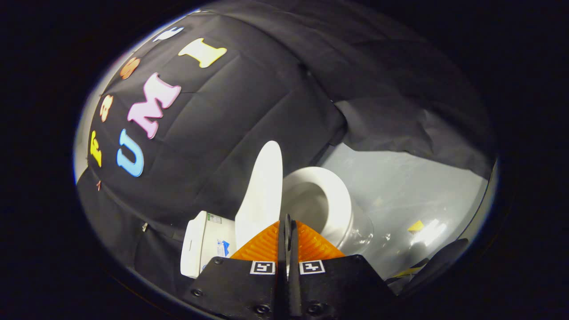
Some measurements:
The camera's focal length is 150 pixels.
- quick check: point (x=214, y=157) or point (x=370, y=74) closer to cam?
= point (x=370, y=74)
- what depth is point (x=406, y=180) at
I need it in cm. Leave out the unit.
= 58.0
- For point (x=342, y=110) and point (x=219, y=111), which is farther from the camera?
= point (x=342, y=110)
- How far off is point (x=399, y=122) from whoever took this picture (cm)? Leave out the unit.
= 58.1
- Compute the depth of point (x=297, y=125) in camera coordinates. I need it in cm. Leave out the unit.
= 83.4
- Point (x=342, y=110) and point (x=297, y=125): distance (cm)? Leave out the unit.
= 36.0
